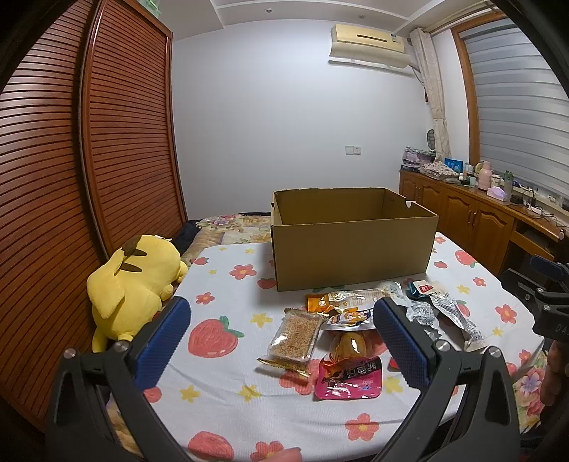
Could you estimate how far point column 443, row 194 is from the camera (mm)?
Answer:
1457
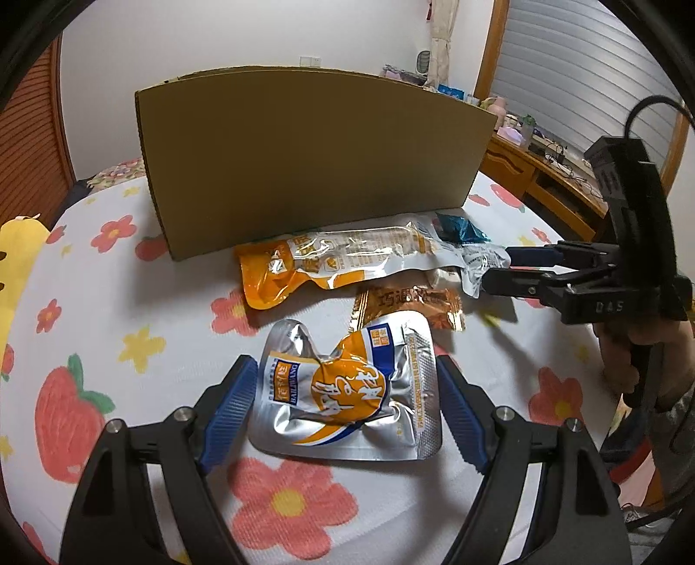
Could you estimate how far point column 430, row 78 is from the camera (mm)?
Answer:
1509
